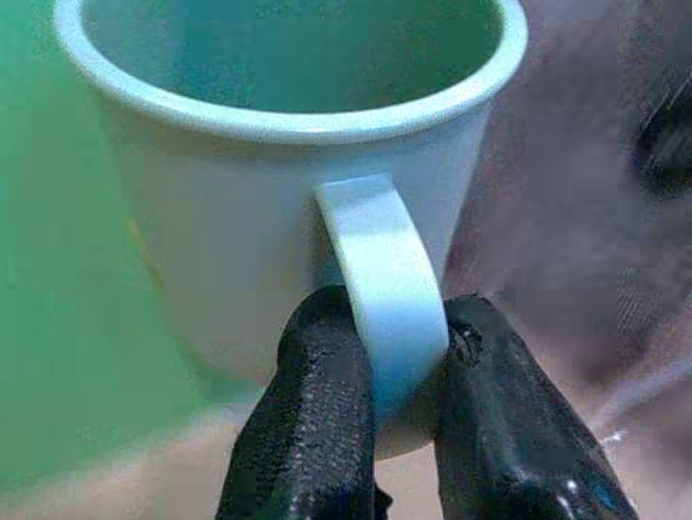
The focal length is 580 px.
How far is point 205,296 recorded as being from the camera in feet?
0.36

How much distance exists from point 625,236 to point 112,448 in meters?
0.46

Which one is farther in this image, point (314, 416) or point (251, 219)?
point (251, 219)

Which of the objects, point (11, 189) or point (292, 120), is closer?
point (292, 120)

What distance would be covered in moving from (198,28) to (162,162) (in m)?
0.06

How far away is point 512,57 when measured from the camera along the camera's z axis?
9.0 centimetres

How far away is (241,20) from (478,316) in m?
0.10

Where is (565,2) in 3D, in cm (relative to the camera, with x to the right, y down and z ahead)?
(15.9, -18.6, 41.1)

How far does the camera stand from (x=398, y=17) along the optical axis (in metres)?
0.13

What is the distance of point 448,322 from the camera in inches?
3.12

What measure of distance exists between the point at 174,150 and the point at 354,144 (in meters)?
0.03

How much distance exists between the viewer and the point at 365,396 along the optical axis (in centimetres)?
6.7

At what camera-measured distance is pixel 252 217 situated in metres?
0.09

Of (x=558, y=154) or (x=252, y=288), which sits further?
(x=558, y=154)

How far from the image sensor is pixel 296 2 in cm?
13.7

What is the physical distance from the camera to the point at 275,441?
0.202 feet

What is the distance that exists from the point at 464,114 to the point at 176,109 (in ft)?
0.13

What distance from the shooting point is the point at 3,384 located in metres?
0.20

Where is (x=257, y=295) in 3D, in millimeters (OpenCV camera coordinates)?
(-16, 6, 103)

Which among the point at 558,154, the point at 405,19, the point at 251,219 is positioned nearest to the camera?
the point at 251,219

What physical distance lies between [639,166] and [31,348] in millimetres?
462

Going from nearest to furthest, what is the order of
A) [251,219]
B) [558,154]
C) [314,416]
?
1. [314,416]
2. [251,219]
3. [558,154]

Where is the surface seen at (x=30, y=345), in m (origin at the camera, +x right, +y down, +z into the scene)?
(-0.108, 0.029, 0.195)
